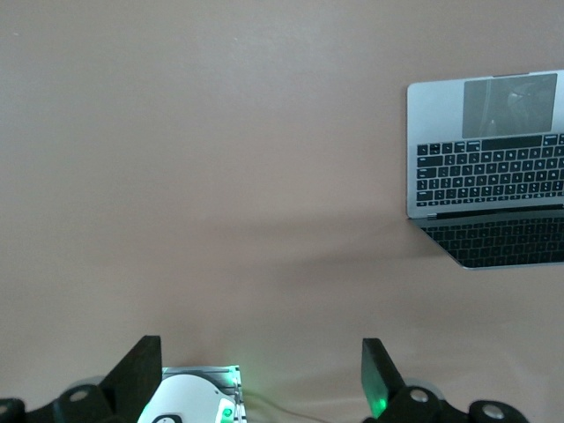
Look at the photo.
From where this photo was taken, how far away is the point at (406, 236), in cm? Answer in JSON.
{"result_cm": 57.5}
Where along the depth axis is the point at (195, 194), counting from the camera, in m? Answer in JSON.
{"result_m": 0.563}
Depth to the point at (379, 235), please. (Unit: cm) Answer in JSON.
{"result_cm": 57.5}
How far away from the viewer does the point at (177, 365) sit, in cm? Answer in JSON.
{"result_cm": 65.2}
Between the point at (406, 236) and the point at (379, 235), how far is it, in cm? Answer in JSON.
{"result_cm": 4.6}
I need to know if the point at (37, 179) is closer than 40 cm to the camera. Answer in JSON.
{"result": false}
